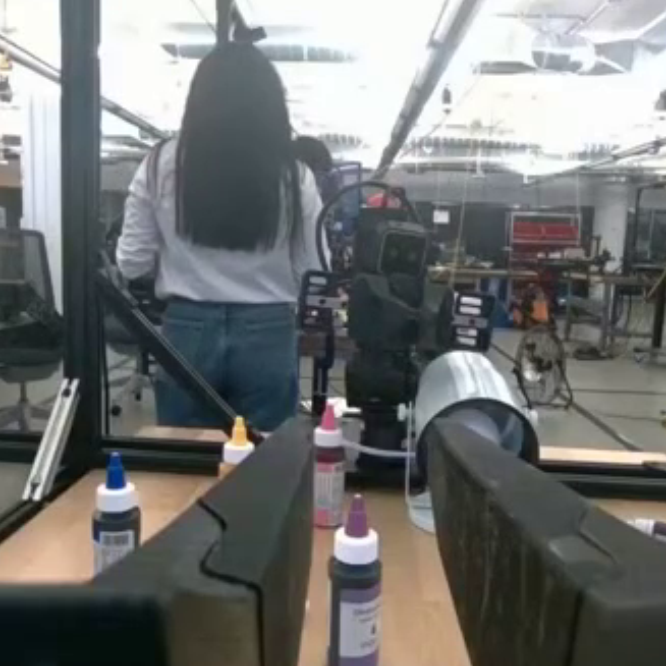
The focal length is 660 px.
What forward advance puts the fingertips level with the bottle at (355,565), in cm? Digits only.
24.0
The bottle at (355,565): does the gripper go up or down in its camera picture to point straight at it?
down
